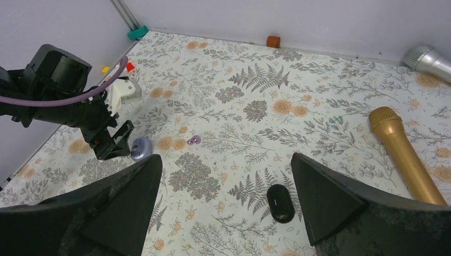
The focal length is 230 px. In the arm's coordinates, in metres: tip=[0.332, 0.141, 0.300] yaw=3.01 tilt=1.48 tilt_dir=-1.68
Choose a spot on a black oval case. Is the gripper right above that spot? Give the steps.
Black oval case: at (277, 197)
Spot straight below the gripper: (273, 237)
Error right in the image ≈ 0.016 m
Error up in the image ≈ 0.060 m
Image right, in the arm's axes = (cos(yaw), sin(yaw)) = (cos(3.01), sin(3.01)) = (-0.991, 0.131)
Image up, in the arm's axes = (-sin(yaw), cos(yaw)) = (-0.131, -0.991)
Move = error right × image right + error up × image up = 0.016 × (-0.991, 0.131) + 0.060 × (-0.131, -0.991) = (-0.024, -0.057) m
New position = tip + move = (0.332, 0.141) + (-0.024, -0.057) = (0.308, 0.084) m
Length of the move = √((-0.024)² + (-0.057)²) = 0.062 m
Lined up (within 0.02 m)? 0.062 ≥ 0.02, so no
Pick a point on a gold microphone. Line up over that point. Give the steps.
Gold microphone: at (385, 122)
Spot straight below the gripper: (273, 237)
Error right in the image ≈ 0.217 m
Error up in the image ≈ 0.166 m
Image right, in the arm's axes = (cos(yaw), sin(yaw)) = (cos(3.01), sin(3.01)) = (-0.991, 0.131)
Image up, in the arm's axes = (-sin(yaw), cos(yaw)) = (-0.131, -0.991)
Move = error right × image right + error up × image up = 0.217 × (-0.991, 0.131) + 0.166 × (-0.131, -0.991) = (-0.237, -0.136) m
New position = tip + move = (0.332, 0.141) + (-0.237, -0.136) = (0.095, 0.005) m
Length of the move = √((-0.237)² + (-0.136)²) = 0.273 m
Already lined up (within 0.02 m)? 0.273 ≥ 0.02, so no
